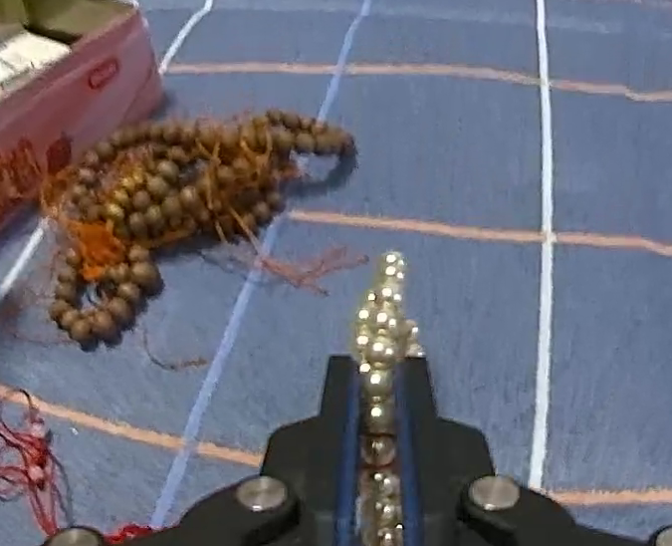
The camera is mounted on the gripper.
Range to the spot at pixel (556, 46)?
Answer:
The depth is 26.0 cm.
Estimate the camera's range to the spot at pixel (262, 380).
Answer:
Maybe 17.0 cm.
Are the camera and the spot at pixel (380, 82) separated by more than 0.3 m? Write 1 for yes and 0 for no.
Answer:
0
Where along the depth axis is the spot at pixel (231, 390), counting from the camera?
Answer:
Estimated at 16.9 cm.
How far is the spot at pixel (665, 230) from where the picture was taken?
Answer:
The camera is 18.8 cm from the spot at pixel (665, 230).
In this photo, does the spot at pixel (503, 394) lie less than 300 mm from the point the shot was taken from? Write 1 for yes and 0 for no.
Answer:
1
